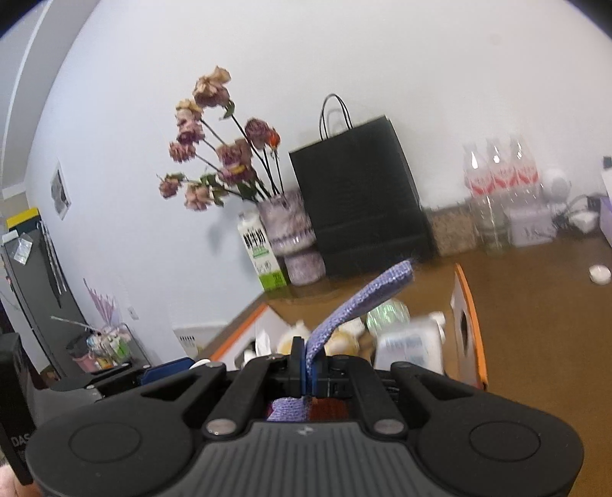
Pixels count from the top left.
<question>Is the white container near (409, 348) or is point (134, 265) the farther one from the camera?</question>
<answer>Point (134, 265)</answer>
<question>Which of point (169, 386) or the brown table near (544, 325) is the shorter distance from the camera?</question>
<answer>Point (169, 386)</answer>
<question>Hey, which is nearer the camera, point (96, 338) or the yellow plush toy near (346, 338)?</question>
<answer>The yellow plush toy near (346, 338)</answer>
